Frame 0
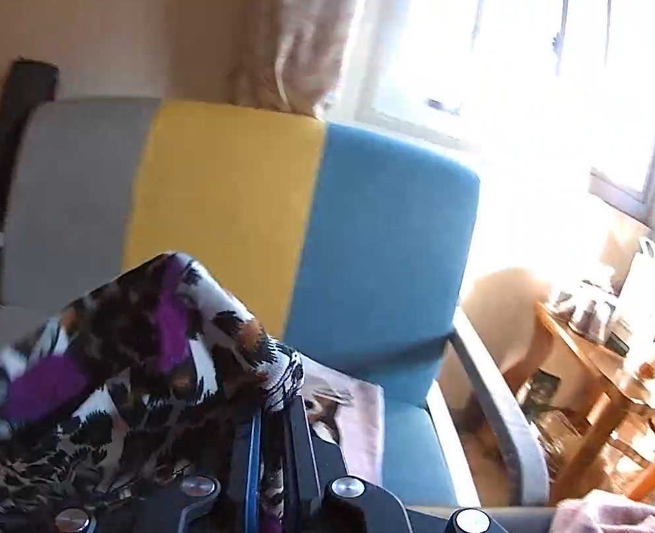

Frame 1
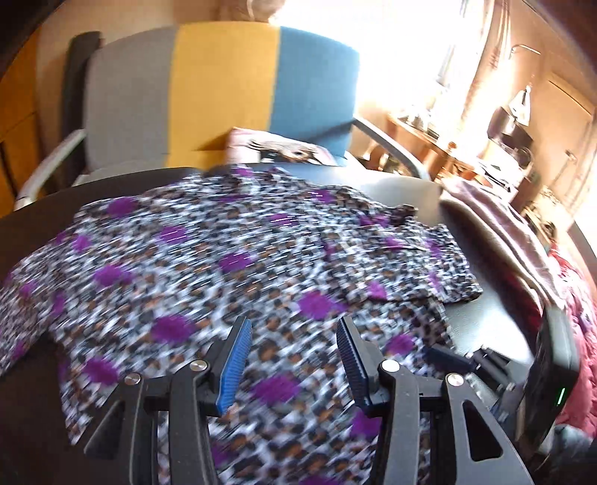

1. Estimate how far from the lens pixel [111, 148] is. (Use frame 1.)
Roughly 557 millimeters from the viewpoint.
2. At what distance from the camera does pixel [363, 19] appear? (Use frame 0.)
Looks like 928 millimeters.
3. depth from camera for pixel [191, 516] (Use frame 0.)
About 61 millimeters.
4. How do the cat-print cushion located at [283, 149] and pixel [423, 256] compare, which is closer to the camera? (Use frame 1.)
Pixel [423, 256] is nearer.
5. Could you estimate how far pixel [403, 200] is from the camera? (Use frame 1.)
Estimated at 402 millimeters.
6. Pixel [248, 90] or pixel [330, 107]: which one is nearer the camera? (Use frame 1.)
Pixel [248, 90] is nearer.
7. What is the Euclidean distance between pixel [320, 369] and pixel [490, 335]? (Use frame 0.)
They're about 645 millimeters apart.
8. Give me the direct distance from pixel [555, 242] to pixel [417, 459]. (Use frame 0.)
Somewhere around 816 millimeters.
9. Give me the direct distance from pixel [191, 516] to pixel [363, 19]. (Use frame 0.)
Roughly 1119 millimeters in a straight line.
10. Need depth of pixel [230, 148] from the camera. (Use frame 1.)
Maybe 600 millimeters.
